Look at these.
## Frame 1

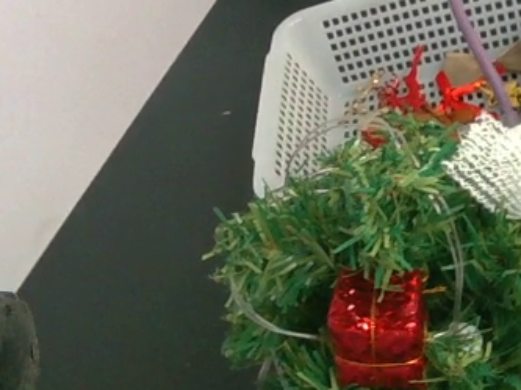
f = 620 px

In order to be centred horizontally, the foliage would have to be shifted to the left.
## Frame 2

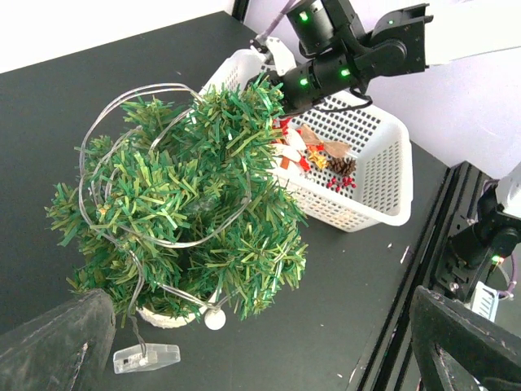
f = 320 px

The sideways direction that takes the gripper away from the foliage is right.
